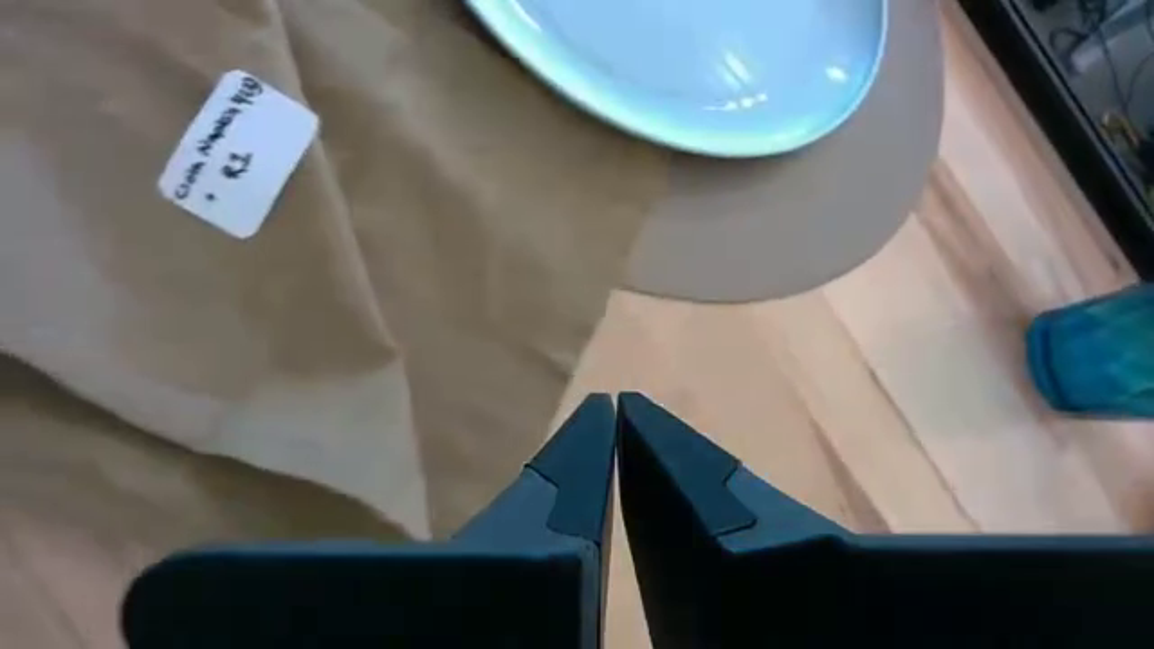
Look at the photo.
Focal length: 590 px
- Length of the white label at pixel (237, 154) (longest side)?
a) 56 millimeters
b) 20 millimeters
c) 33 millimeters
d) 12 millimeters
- a)
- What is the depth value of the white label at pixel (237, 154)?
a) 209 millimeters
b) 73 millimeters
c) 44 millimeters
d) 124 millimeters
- a)
